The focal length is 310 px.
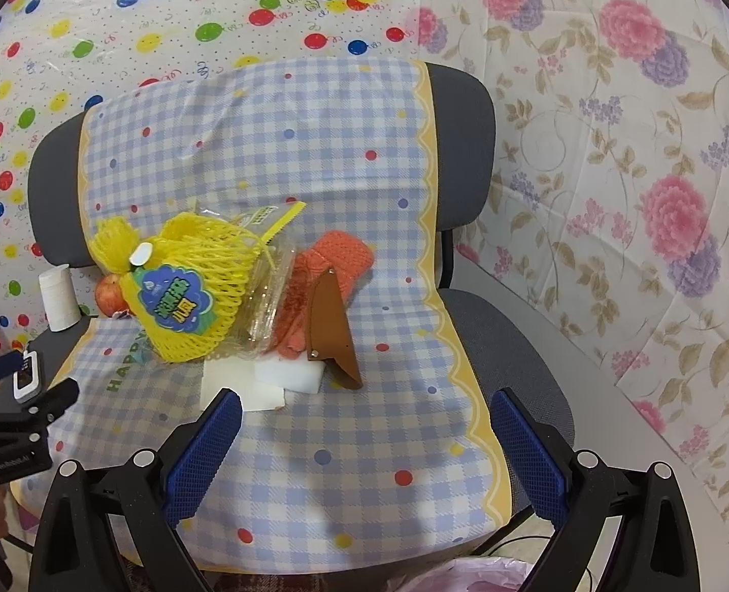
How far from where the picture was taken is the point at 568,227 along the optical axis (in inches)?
16.40

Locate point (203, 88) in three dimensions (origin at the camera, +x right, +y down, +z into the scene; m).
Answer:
(-0.225, -0.294, 0.326)

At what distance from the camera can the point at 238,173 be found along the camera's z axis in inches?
15.28

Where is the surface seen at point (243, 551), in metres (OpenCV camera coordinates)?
(-0.104, 0.219, 0.187)

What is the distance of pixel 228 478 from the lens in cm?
21.9

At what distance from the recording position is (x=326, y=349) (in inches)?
12.20

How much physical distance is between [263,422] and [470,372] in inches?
9.01

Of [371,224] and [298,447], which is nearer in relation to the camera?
[298,447]

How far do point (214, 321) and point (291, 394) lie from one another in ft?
0.386

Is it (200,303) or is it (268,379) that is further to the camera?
(268,379)

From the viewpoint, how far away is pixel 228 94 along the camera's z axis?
34.5 cm

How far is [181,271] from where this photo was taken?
206 mm

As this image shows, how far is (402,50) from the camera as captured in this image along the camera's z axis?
56.5cm

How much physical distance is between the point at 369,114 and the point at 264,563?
0.536 meters

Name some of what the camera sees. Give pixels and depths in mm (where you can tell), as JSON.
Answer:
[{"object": "pink bag", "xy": [462, 589]}, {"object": "checked cloth", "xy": [341, 446], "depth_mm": 261}]

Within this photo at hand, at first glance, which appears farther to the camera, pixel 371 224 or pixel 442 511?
pixel 371 224

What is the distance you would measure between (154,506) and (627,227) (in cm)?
52.0

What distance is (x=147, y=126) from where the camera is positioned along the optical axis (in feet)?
1.057
